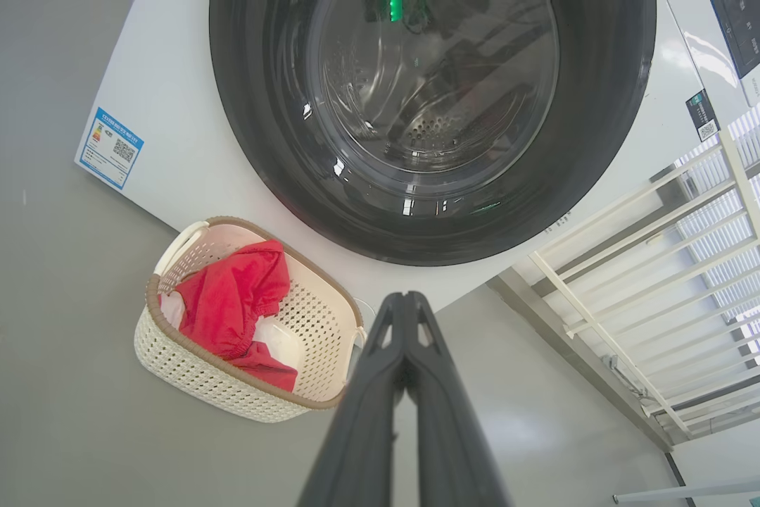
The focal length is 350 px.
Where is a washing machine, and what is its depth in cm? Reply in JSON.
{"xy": [414, 131], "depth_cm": 46.7}
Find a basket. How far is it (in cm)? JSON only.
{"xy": [317, 308], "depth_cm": 59.2}
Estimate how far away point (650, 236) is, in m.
1.554
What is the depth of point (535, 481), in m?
0.935
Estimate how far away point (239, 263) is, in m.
0.481
